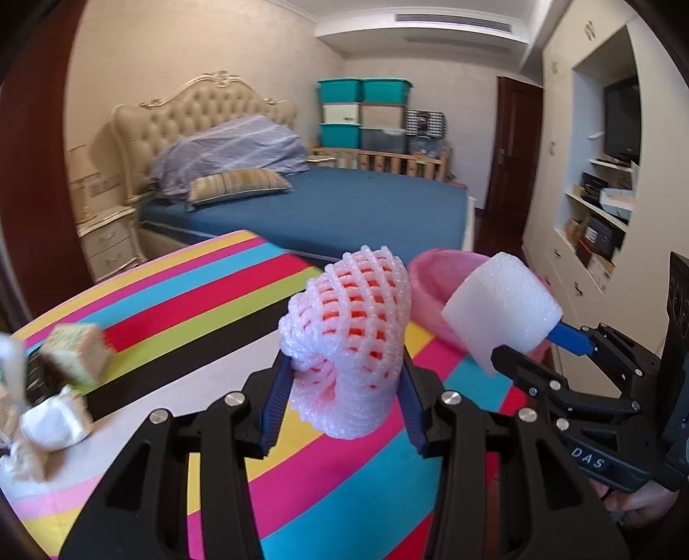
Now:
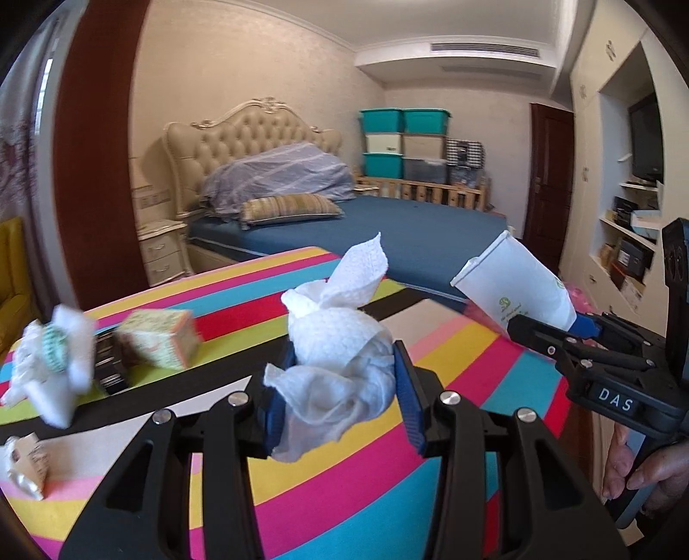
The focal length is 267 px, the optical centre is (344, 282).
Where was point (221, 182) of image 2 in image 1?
[168, 163]
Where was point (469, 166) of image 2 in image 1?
[430, 135]
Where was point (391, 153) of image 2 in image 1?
[349, 123]
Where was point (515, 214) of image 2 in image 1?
[476, 184]
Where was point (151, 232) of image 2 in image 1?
[100, 222]
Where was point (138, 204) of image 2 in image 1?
[87, 193]
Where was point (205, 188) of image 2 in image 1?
[153, 169]
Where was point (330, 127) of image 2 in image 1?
[285, 99]
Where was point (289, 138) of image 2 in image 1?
[241, 112]
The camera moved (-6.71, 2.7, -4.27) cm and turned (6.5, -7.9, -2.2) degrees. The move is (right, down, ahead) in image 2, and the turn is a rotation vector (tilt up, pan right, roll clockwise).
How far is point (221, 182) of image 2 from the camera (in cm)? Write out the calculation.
Match in image 1: (168, 163)
Lens distortion: too large to triangulate
Depth ≈ 144.7 cm
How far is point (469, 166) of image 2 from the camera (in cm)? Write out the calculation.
Match in image 1: (430, 135)
Lens distortion: too large to triangulate
Depth ≈ 255.7 cm
